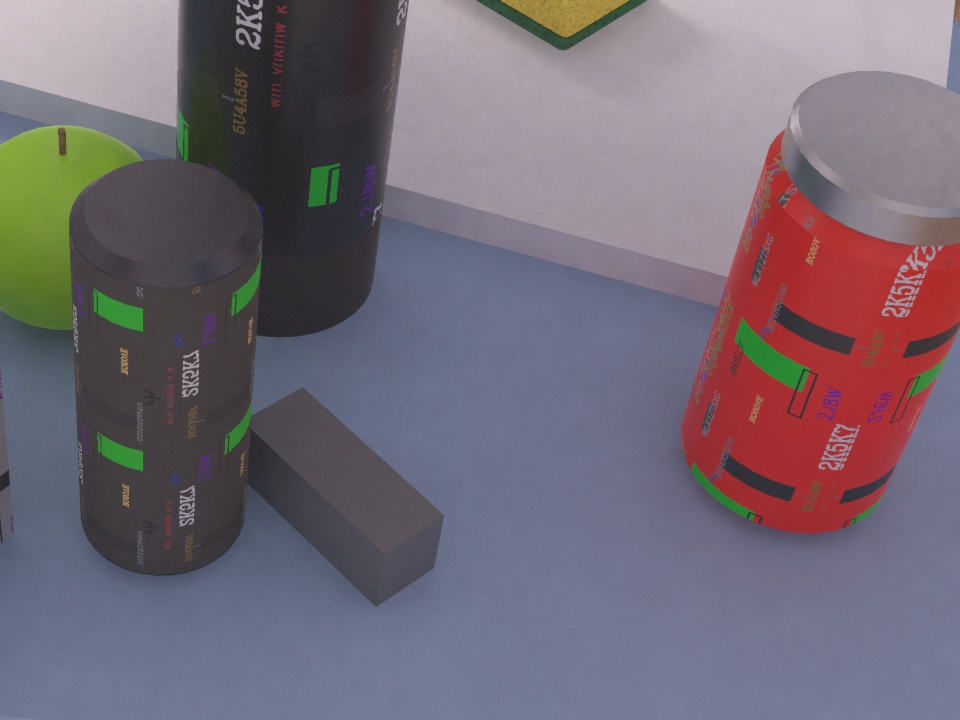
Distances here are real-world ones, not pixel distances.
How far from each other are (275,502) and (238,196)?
131 millimetres

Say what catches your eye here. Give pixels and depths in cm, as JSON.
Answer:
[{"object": "jar", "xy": [833, 306], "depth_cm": 53.2}]

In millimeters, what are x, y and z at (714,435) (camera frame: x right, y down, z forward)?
(80, 26, 596)

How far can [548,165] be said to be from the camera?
711 millimetres

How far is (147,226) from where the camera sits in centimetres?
47.7

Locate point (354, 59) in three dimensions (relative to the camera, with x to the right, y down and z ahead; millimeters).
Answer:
(-40, -97, 564)

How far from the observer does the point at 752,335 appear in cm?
56.1

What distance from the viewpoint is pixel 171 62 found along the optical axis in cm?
72.5

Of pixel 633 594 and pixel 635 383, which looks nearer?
pixel 633 594

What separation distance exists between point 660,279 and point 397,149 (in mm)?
118

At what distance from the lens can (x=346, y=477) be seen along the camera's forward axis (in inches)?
22.21

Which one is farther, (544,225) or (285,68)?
(544,225)

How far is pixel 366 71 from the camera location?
571mm

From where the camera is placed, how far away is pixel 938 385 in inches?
26.51

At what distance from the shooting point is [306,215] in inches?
23.75

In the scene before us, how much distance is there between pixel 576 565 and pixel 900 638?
11.1 centimetres

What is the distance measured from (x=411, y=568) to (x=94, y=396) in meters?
0.121

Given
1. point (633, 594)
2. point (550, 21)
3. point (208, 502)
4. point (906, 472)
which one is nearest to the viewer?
point (208, 502)
